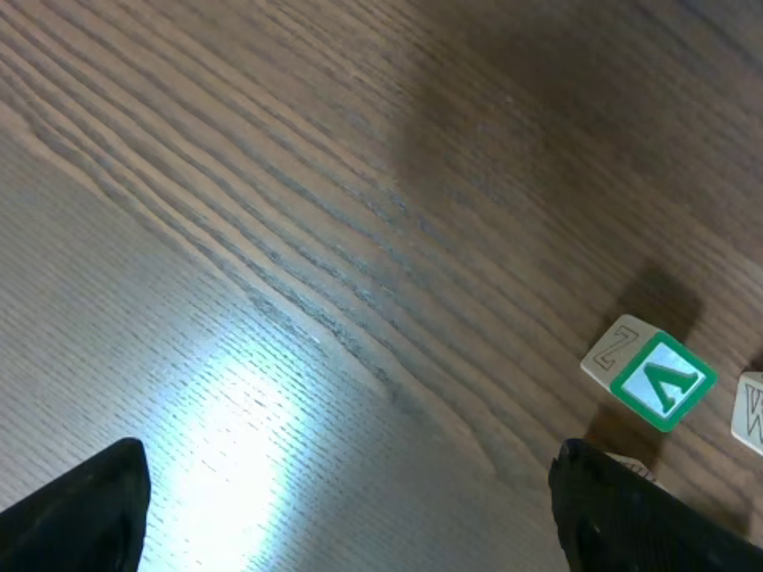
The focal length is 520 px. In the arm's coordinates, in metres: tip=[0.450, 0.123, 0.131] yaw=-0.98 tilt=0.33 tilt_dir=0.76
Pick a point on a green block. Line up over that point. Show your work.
Green block: at (654, 378)
Spot straight below the gripper: (360, 322)
Offset right in the picture ≈ 0.113 m
Offset up in the picture ≈ -0.012 m
Picture right, in the arm's axes = (cos(yaw), sin(yaw)) = (cos(-0.98), sin(-0.98)) = (0.557, -0.830)
Picture up, in the arm's axes = (-sin(yaw), cos(yaw)) = (0.830, 0.557)
Move = offset right × picture right + offset up × picture up = 0.113 × (0.557, -0.830) + (-0.012) × (0.830, 0.557) = (0.053, -0.100) m
New position = tip + move = (0.450, 0.123) + (0.053, -0.100) = (0.503, 0.023) m
Length of the move = √(0.053² + (-0.100)²) = 0.113 m
Already lined up (within 0.02 m)? 0.113 ≥ 0.02, so no
